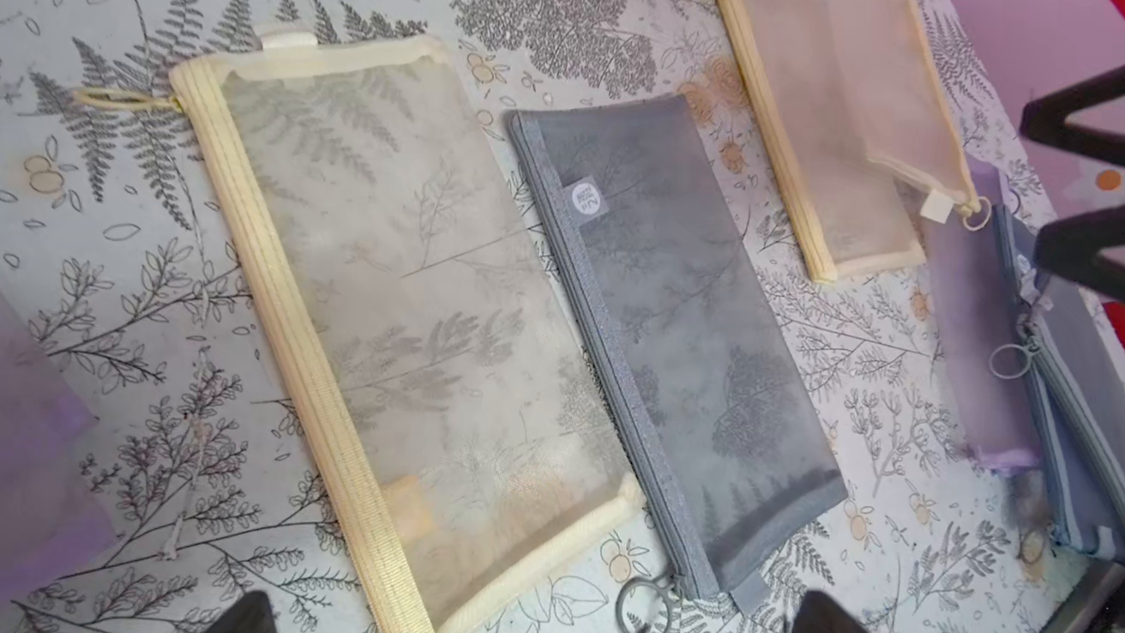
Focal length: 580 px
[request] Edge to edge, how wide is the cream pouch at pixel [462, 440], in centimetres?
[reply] 11.9 cm
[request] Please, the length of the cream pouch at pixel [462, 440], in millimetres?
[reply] 227 mm
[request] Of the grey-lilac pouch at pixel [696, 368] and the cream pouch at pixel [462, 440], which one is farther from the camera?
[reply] The grey-lilac pouch
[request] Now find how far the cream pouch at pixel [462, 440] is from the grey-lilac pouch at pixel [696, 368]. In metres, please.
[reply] 0.130 m
